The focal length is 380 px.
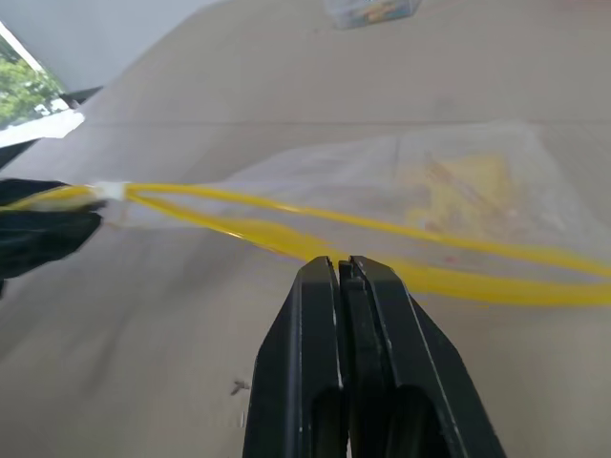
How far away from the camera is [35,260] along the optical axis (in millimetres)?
142

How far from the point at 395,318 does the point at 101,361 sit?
8.31 inches

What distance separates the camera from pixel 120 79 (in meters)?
0.67

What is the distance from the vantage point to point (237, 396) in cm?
17.2

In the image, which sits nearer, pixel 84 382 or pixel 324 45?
pixel 84 382

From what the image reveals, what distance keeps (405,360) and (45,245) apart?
0.14 m

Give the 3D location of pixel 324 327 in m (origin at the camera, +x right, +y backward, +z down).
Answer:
(0.004, -0.065, 0.017)

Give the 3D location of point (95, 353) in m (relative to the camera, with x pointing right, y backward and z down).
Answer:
(-0.122, -0.224, 0.074)

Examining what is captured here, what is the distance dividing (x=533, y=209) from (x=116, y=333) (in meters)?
0.24

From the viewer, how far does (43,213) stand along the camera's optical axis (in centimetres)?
13.6

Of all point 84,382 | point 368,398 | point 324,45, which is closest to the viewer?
point 368,398

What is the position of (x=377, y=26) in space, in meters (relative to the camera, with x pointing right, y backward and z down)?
(0.081, -0.393, -0.214)

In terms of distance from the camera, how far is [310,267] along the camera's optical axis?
0.281ft

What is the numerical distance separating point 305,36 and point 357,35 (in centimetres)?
8.0

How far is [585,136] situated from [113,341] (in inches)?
11.39

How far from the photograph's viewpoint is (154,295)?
237mm

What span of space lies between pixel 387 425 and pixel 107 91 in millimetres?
739

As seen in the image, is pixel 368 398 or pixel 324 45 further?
pixel 324 45

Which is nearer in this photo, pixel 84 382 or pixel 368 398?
pixel 368 398

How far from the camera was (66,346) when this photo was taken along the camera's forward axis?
0.24 metres

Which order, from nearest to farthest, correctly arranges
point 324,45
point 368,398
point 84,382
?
point 368,398
point 84,382
point 324,45

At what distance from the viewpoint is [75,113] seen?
0.63 m

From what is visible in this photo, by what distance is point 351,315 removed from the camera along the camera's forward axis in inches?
2.65
